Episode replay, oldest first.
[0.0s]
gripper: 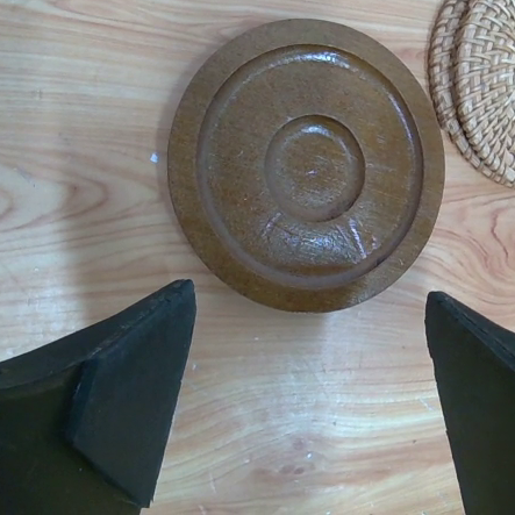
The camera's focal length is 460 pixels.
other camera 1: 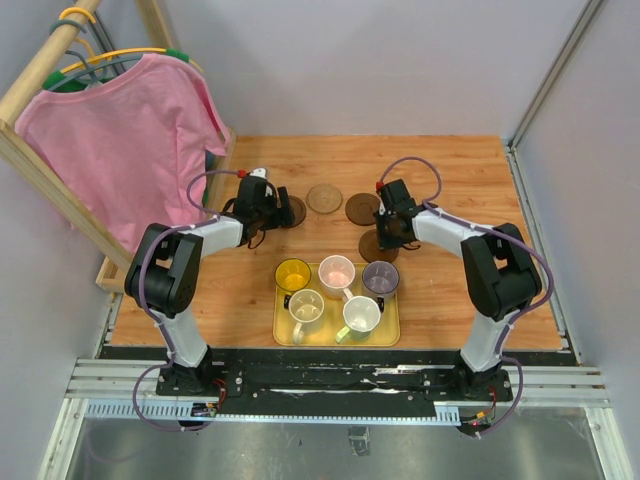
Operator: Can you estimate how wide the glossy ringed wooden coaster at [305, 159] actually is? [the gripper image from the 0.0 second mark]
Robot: 0.108 meters
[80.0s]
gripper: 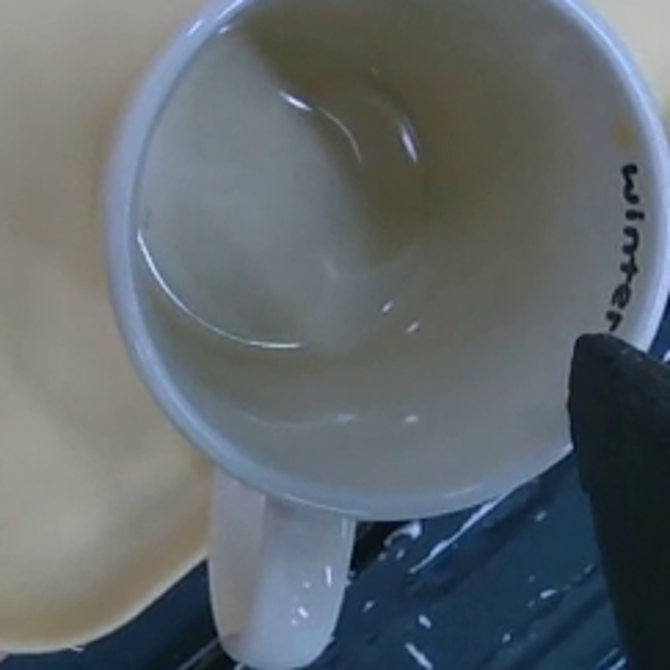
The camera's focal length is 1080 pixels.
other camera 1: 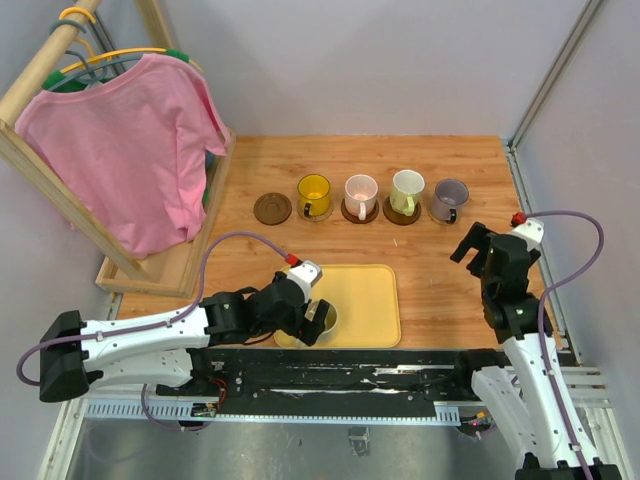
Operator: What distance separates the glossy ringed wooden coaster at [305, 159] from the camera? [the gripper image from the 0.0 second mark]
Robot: 0.174 meters
